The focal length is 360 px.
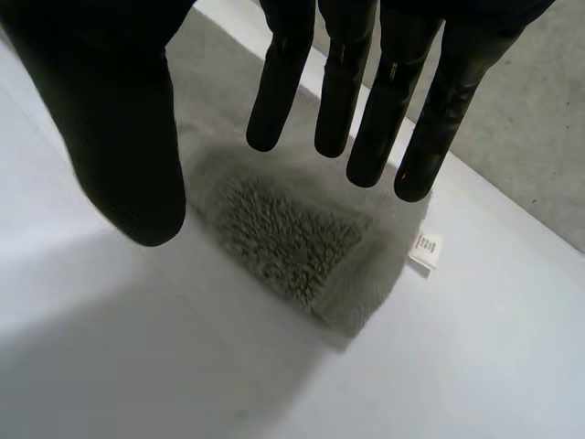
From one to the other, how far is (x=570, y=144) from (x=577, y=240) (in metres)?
0.136

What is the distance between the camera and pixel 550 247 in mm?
467

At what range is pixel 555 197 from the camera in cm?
50.8

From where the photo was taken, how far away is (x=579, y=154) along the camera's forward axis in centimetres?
48.2

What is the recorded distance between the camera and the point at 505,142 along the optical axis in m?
0.523

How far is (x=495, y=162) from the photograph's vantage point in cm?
53.6

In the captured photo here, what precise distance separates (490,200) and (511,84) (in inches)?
6.66

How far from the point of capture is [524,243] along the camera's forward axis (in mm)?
440

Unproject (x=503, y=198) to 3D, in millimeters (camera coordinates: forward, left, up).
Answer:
(521, -312, 27)

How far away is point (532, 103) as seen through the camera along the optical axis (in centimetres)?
49.5

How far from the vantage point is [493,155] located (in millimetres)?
536

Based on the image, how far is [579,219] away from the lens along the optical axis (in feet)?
1.642

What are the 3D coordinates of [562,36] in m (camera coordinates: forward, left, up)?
(0.461, -0.352, 0.233)

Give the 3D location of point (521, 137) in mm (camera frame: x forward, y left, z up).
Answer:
(512, -333, 113)

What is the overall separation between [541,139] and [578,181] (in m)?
0.075
